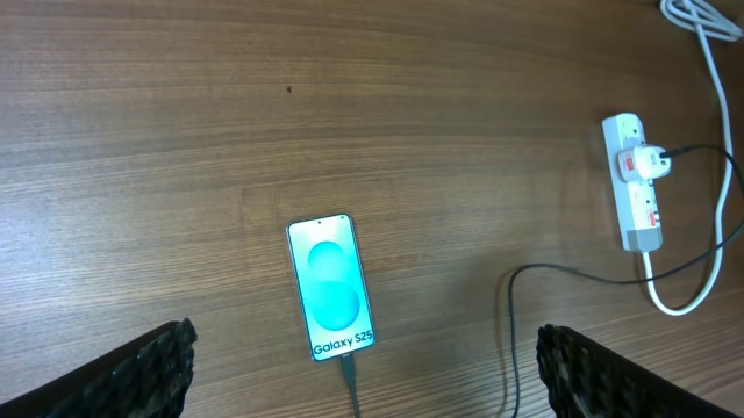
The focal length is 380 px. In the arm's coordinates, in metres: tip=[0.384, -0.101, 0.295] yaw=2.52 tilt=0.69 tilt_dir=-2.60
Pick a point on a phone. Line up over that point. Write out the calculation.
Phone: at (323, 250)
Where the gripper would land: (276, 290)
Offset right in the image ~ 0.046 m
Offset up in the image ~ 0.043 m
Image right, in the arm's axes = (cos(yaw), sin(yaw)) = (cos(2.52), sin(2.52)) = (-0.813, 0.582)
Image up, in the arm's axes = (-sin(yaw), cos(yaw)) = (-0.582, -0.813)
Move = offset right * image right + offset up * image up = 0.046 * (-0.813, 0.582) + 0.043 * (-0.582, -0.813) = (-0.062, -0.008) m
Goal = tip + move = (0.384, -0.101) + (-0.062, -0.008) = (0.322, -0.109) m
Length of the move = sqrt((-0.062)**2 + (-0.008)**2) = 0.063 m
Lined up to begin with (within 0.02 m)? 0.063 >= 0.02, so no
